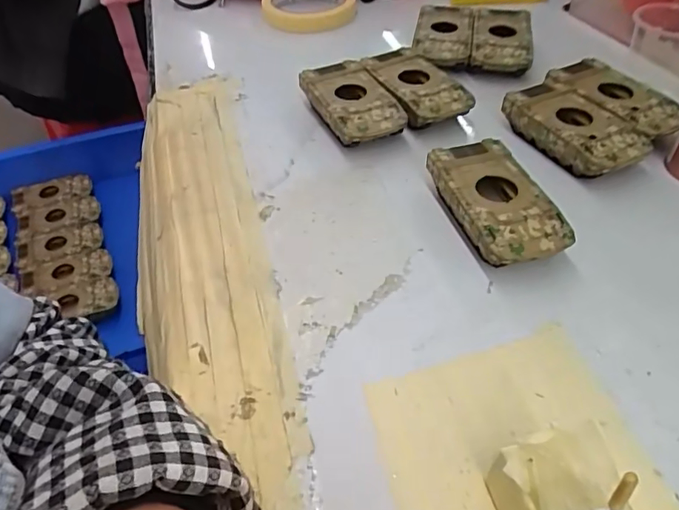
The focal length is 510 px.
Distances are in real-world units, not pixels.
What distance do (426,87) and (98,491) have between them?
33.6 cm

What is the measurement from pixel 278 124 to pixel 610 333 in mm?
272

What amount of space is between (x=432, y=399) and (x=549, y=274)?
10.4 centimetres

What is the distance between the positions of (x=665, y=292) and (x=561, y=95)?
160mm

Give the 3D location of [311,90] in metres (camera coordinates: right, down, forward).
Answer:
(-0.021, -0.124, 0.388)

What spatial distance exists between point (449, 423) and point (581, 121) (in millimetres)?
239

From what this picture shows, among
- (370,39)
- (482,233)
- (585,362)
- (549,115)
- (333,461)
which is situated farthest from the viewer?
(370,39)

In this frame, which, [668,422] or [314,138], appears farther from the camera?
[314,138]

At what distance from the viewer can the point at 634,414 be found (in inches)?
9.00

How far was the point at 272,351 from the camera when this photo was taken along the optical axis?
256mm

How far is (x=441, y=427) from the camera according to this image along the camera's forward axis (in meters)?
0.23

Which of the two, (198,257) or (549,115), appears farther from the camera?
(549,115)

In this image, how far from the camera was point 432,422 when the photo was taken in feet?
0.75

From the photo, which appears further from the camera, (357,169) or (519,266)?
(357,169)

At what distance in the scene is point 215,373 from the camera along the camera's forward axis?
0.25 meters

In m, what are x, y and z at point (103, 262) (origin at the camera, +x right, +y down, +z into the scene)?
(-0.281, 0.008, 0.607)

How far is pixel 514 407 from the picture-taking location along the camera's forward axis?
232mm

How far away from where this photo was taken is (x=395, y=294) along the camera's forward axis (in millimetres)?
281

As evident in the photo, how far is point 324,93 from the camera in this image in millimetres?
381

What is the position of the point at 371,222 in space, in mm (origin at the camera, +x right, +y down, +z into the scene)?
(20, -20, 318)

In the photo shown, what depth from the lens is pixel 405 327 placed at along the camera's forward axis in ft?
0.87

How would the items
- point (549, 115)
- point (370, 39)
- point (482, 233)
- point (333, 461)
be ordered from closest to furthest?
point (333, 461)
point (482, 233)
point (549, 115)
point (370, 39)

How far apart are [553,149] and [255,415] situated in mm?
260
